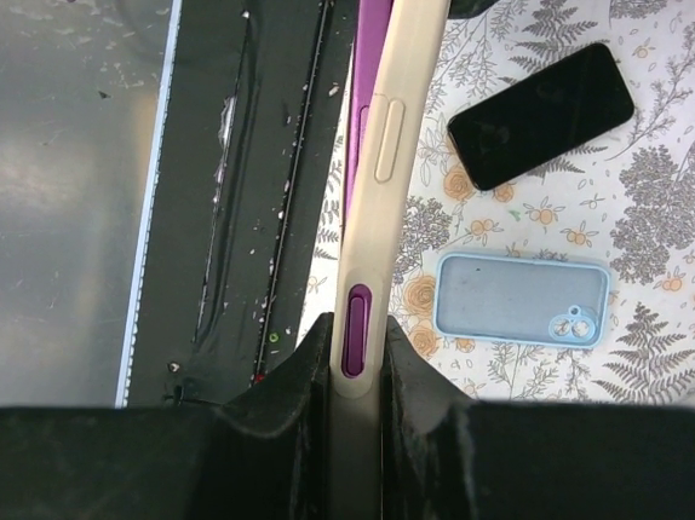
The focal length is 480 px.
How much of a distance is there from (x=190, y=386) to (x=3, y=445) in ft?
1.486

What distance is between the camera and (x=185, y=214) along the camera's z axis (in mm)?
435

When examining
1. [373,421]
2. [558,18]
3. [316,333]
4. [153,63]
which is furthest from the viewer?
[153,63]

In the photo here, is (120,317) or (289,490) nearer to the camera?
(289,490)

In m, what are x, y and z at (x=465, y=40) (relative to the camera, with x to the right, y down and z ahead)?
(0.100, -0.187, 0.401)

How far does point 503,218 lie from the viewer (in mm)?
417

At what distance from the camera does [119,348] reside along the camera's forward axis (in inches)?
18.00

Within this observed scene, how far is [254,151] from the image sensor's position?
426 millimetres

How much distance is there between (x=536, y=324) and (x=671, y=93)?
0.747ft

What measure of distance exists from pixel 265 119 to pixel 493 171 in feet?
0.671

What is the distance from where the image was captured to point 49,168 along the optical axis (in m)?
0.439

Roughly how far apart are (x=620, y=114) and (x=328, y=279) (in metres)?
0.288

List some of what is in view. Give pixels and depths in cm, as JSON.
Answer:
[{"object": "black phone", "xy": [541, 114], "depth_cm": 39.8}, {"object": "phone case", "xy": [384, 150], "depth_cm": 10.0}, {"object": "blue case", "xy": [521, 295], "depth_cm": 42.2}]

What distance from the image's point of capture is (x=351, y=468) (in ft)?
0.321

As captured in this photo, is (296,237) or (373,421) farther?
(296,237)

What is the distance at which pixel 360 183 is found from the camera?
3.92 inches

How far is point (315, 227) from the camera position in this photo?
433mm

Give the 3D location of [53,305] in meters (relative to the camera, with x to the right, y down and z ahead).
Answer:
(-0.281, 0.043, 0.456)
